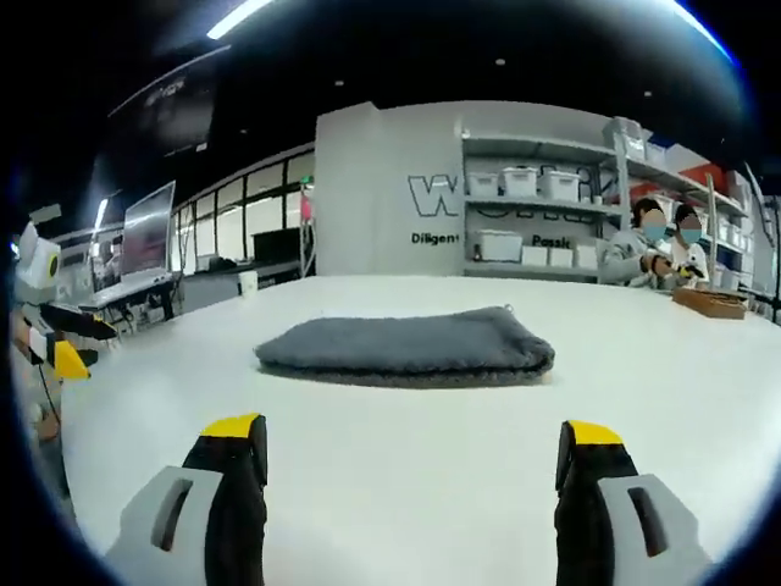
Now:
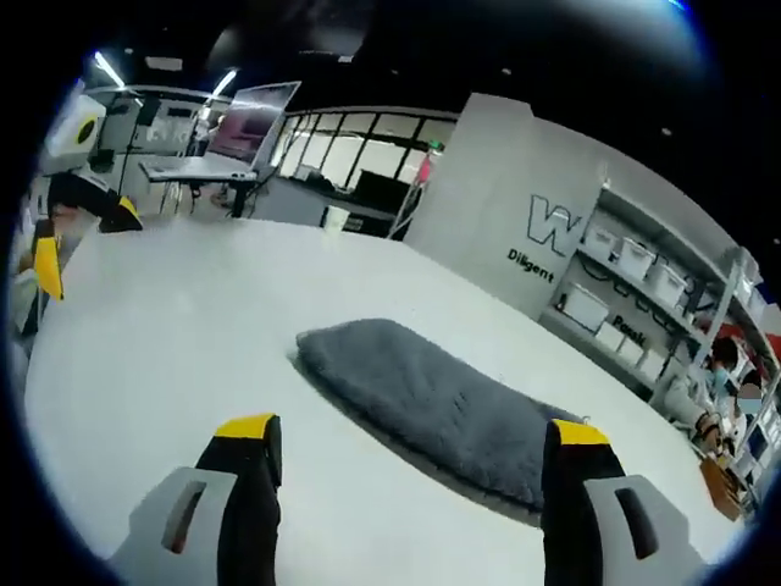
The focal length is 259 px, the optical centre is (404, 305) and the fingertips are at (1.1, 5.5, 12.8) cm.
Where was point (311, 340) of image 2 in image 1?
[263, 346]
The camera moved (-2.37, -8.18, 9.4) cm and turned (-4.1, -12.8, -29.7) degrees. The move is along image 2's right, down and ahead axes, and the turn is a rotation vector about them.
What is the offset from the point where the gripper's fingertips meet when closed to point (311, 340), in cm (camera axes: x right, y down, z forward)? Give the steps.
In image 1: (263, 346)
Lens distortion: too large to triangulate
Depth ≈ 24.0 cm
Right of the camera ≈ -9.2 cm
Down from the camera ≈ 3.4 cm
Offset = (right, down, depth) - fingertips = (-9.2, 3.4, 24.0) - (1.1, 5.5, 12.8) = (-10.3, -2.1, 11.2) cm
If I closed now, would that point be between the fingertips? no
